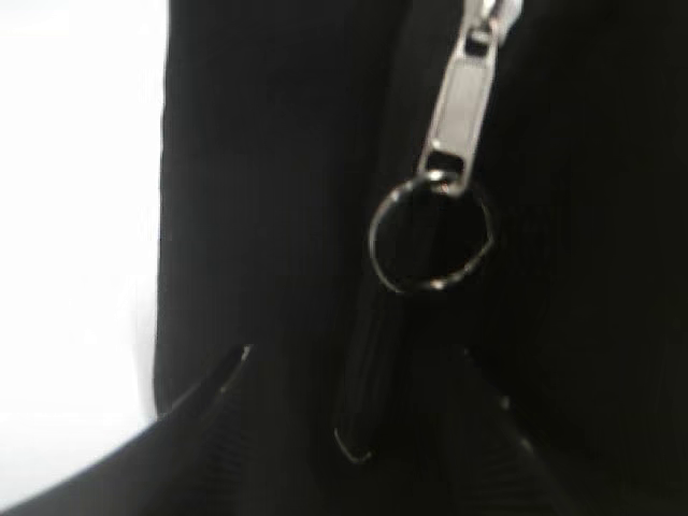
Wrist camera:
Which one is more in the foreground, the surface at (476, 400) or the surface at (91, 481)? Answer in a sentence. Between the surface at (91, 481) and the surface at (476, 400), the nearer to the camera turns out to be the surface at (91, 481).
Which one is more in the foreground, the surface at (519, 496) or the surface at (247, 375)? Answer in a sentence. Between the surface at (247, 375) and the surface at (519, 496), the nearer to the camera turns out to be the surface at (519, 496).
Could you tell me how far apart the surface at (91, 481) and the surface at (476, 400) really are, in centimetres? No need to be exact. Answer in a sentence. Taking depth into account, the surface at (91, 481) and the surface at (476, 400) are 6 centimetres apart.
